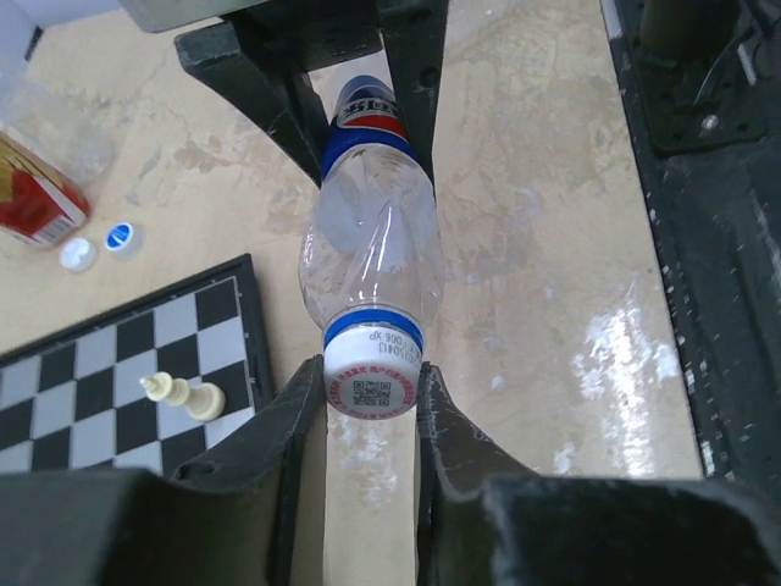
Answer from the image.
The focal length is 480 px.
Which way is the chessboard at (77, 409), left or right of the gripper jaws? left
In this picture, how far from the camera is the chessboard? approx. 35.0 cm
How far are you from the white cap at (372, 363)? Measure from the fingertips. approx. 2.0 cm
